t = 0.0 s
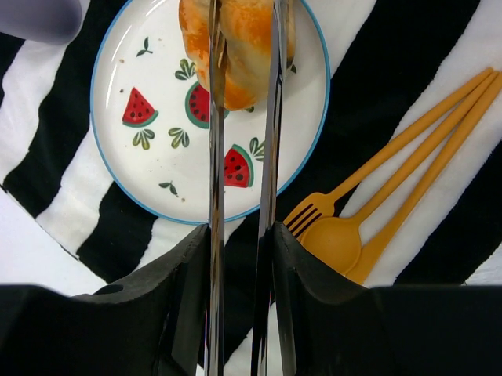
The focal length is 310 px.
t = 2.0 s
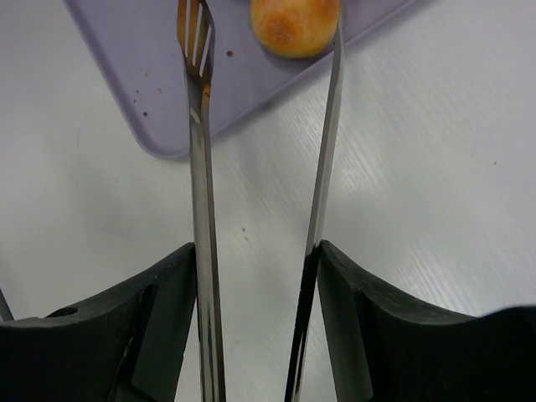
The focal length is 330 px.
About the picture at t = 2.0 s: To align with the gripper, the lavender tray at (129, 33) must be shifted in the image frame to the right.
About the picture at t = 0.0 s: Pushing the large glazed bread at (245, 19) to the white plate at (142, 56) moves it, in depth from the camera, farther
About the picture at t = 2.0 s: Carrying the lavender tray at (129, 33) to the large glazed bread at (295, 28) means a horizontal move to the right in the frame.
